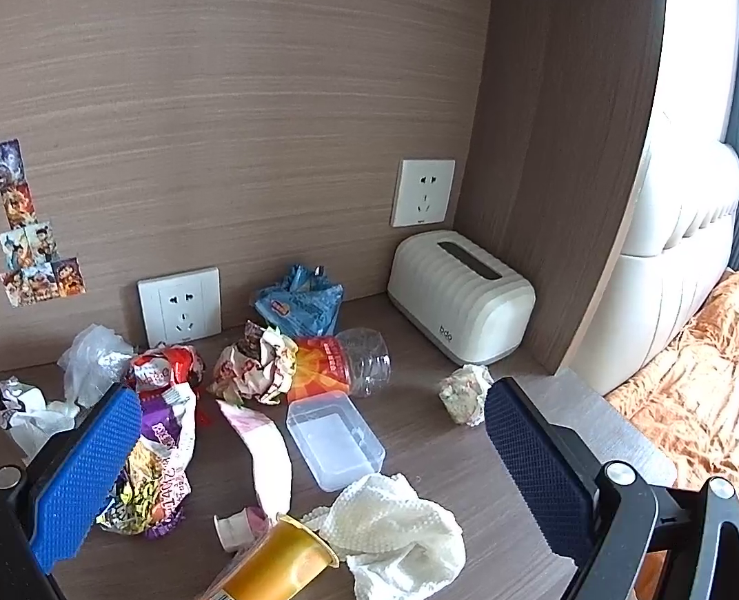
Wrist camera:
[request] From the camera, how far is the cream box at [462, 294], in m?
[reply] Estimated at 0.442 m.
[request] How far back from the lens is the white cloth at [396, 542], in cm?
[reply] Depth: 27.1 cm.
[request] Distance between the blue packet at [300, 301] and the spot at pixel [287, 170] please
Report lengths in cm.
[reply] Around 13.2 cm.
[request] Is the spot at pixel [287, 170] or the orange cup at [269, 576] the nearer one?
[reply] The nearer one is the orange cup at [269, 576].
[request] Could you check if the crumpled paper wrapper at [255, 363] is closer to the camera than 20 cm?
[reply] Nope.
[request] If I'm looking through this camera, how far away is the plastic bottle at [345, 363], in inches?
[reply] 15.3 in, roughly.
